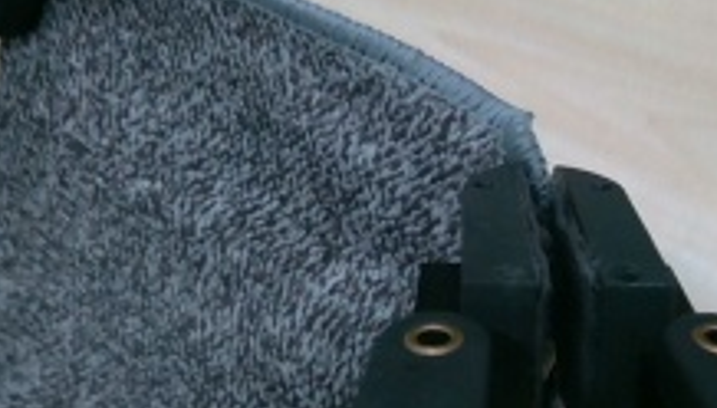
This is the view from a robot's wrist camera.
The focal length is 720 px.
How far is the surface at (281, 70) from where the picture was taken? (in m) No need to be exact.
0.11 metres
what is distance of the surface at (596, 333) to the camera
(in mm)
72 millimetres
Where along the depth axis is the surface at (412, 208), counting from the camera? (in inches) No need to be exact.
4 inches
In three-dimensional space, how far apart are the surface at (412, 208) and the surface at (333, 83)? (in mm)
23 millimetres
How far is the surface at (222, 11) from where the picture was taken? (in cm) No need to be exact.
12 centimetres
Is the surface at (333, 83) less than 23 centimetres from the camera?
yes
